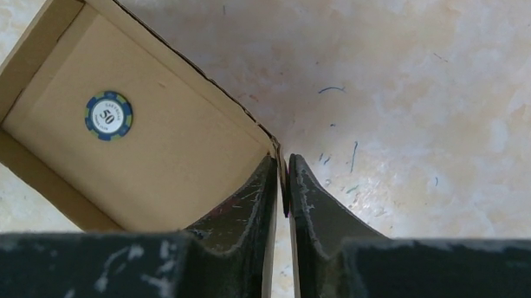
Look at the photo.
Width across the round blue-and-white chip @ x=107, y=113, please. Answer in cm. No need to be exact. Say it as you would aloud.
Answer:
Four centimetres
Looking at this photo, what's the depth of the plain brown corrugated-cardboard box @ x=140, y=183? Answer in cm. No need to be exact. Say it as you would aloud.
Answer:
Thirty centimetres
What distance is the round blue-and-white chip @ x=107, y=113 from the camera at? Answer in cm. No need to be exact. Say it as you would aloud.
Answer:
Thirty centimetres
